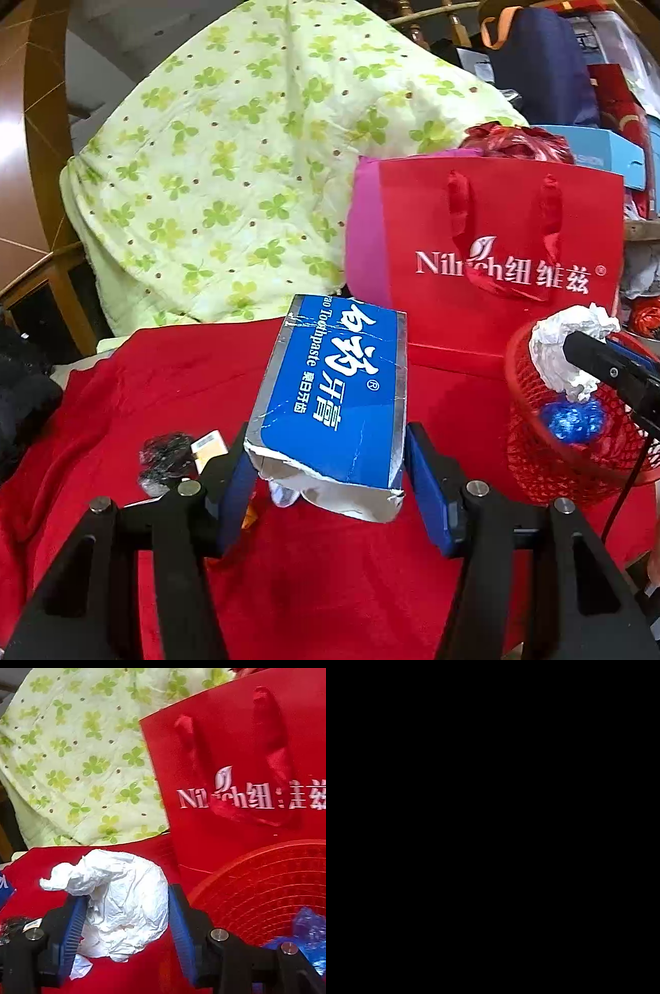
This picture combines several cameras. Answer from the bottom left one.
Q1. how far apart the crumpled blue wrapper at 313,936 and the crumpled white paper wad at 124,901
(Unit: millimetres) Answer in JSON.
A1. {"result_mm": 233}

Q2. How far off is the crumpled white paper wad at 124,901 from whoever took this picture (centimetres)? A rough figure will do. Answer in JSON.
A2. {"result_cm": 11}

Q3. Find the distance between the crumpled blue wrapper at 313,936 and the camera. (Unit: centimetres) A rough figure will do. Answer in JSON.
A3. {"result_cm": 21}

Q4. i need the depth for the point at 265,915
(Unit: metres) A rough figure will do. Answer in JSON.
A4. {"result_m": 0.27}

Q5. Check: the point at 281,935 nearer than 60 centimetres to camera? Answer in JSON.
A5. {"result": true}

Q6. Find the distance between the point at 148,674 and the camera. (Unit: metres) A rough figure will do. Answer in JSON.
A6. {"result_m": 0.71}

